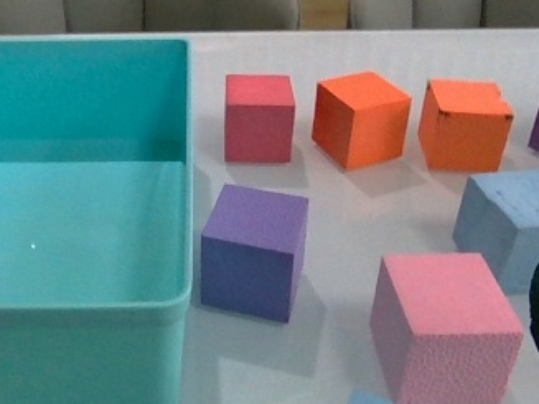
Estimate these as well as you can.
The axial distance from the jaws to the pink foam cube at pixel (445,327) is 16 cm.
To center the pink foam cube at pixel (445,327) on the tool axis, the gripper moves 13 cm right and 19 cm down.
